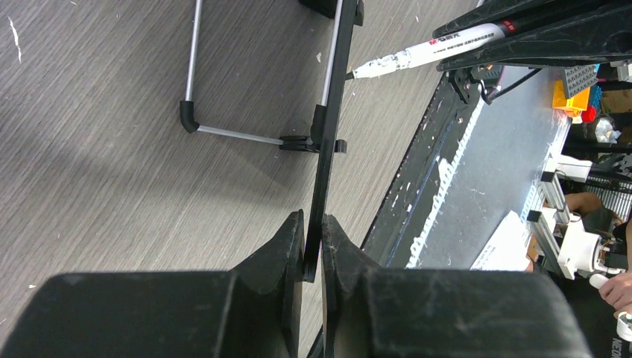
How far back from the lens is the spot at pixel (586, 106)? 32.2 inches.
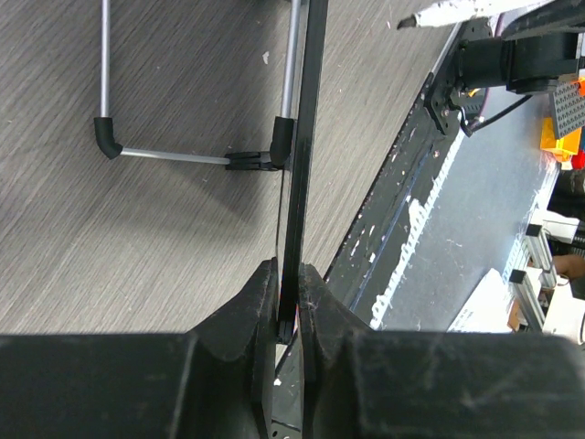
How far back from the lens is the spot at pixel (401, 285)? 20.7 inches.
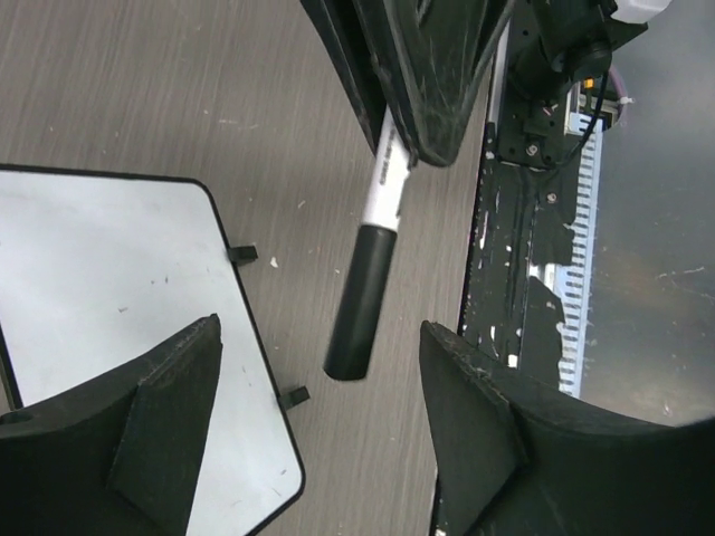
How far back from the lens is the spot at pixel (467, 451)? 3.9 inches.
